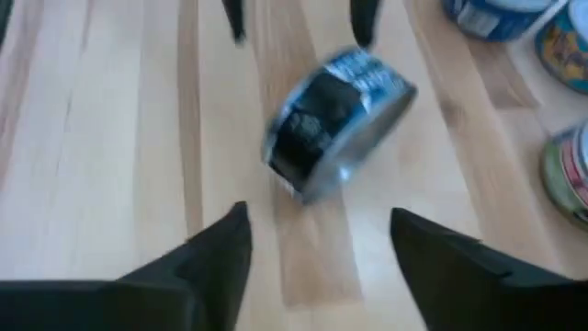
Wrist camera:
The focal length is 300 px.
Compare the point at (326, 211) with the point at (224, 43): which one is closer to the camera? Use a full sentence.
In the depth comparison of the point at (326, 211) and the point at (224, 43), the closer one is the point at (326, 211).

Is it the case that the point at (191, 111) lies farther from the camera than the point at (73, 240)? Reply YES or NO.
YES.

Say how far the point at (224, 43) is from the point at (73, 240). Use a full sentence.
The distance of the point at (224, 43) from the point at (73, 240) is about 6.7 inches.

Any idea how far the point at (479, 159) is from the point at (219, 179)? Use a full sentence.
Between the point at (479, 159) and the point at (219, 179), the distance is 7.2 inches.

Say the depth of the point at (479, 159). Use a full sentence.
Judging by eye, the point at (479, 159) is 8.3 inches from the camera.

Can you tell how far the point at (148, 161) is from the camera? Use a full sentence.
Judging by eye, the point at (148, 161) is 7.7 inches from the camera.

